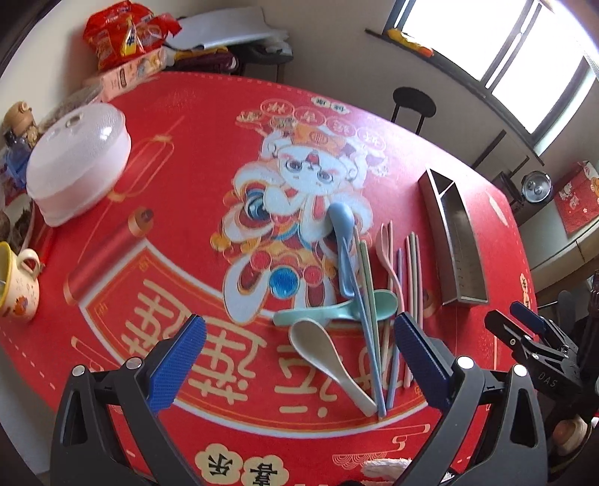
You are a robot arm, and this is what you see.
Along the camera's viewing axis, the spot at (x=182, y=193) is 29 centimeters out.
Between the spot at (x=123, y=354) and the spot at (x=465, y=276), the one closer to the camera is the spot at (x=123, y=354).
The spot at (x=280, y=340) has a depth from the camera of 23 centimeters.
